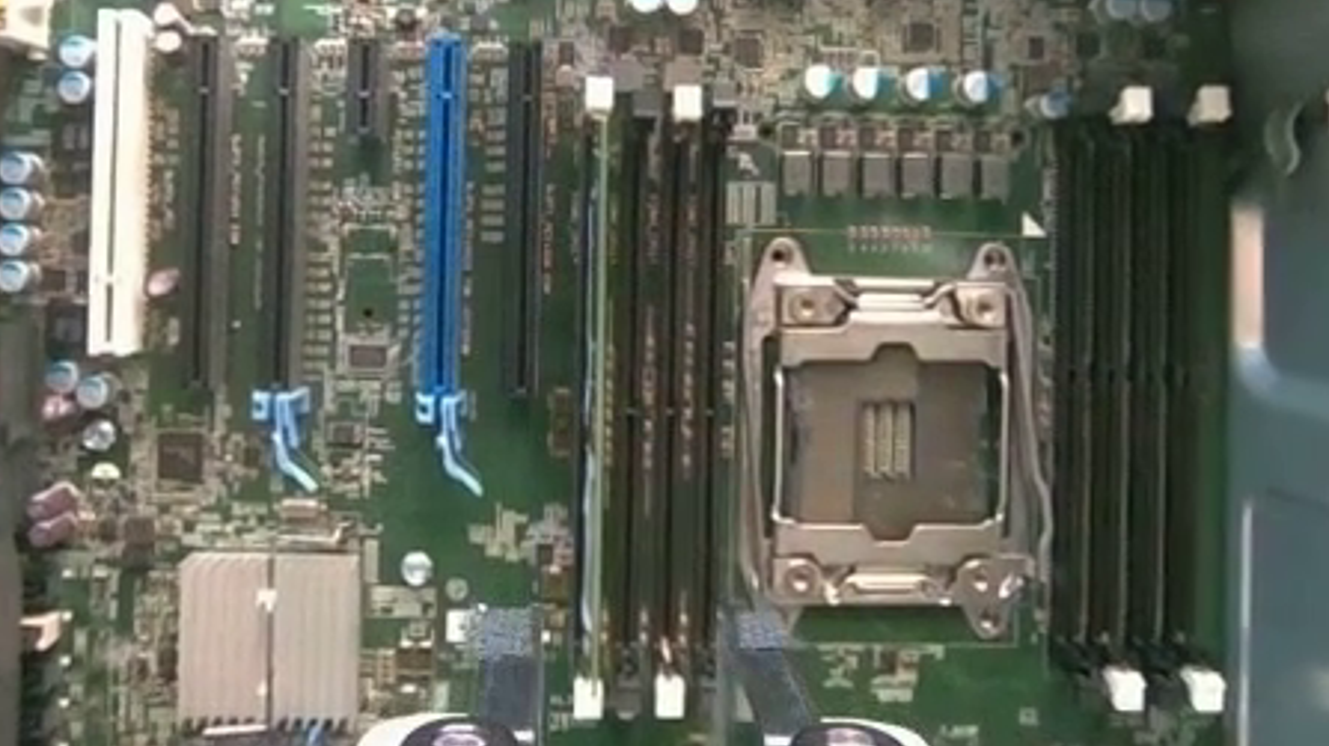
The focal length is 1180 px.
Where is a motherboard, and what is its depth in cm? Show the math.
Position in the image: (569, 251)
Edges: (51, 354), (1085, 316)
Size in the image = √((1085 - 51)² + (354 - 316)²) = 1035 px
Physical size ≈ 26.8 cm
Distance from the camera = focal length × physical size / size in the image = 1180 × 26.8 / 1035 = 30.6 cm
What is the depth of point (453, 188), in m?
0.297
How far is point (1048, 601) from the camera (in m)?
0.306
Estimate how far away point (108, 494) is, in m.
0.301
